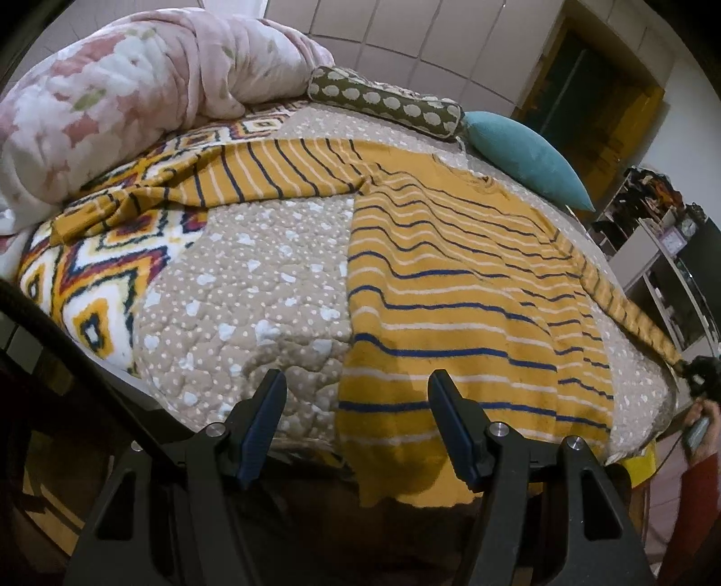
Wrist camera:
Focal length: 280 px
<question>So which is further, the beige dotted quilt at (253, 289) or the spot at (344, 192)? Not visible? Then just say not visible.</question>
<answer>the spot at (344, 192)</answer>
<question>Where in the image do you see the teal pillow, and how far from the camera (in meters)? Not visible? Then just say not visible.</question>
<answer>(527, 153), 0.531 m</answer>
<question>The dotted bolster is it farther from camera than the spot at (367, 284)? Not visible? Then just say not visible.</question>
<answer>yep</answer>
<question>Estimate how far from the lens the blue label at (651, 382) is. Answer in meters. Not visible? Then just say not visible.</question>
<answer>not visible</answer>
